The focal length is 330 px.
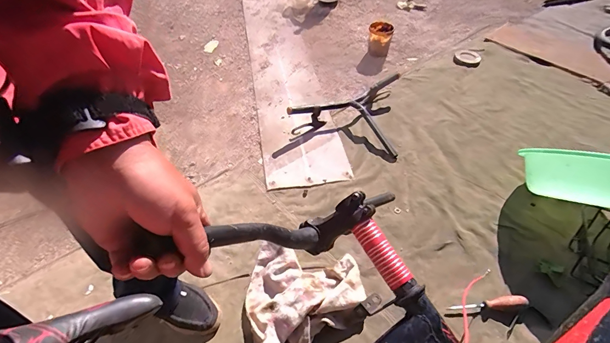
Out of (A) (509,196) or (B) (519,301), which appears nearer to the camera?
(B) (519,301)

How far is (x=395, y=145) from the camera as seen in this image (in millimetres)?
1200

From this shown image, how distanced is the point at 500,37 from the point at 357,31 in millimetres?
690

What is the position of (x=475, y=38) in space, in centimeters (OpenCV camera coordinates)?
(83.9, -65.3, 162.4)

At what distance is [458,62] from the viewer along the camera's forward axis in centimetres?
152.0

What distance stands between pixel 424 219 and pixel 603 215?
466 mm

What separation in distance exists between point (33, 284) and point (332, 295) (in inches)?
31.01

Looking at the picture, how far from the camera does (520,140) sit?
113.9cm

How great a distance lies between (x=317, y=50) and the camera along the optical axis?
1.807m

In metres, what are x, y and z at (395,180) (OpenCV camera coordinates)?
(0.303, 0.032, 1.101)

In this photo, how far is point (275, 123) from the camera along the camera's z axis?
1.356m

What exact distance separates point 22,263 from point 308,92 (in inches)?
44.47

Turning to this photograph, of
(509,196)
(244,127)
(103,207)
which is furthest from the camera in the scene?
(244,127)

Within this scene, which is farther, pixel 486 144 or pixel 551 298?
pixel 486 144

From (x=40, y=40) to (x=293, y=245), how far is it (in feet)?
1.059

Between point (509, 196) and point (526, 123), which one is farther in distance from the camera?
point (526, 123)

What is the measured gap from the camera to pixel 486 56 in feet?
4.914

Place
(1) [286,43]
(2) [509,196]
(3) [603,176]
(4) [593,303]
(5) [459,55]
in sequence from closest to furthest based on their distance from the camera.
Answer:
(4) [593,303], (3) [603,176], (2) [509,196], (5) [459,55], (1) [286,43]

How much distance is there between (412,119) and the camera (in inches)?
50.54

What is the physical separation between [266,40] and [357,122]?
2.695 feet

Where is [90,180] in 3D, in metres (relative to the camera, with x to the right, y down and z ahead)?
(-0.168, 0.008, 0.268)

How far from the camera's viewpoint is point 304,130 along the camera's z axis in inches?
51.12

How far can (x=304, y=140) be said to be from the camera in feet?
4.155
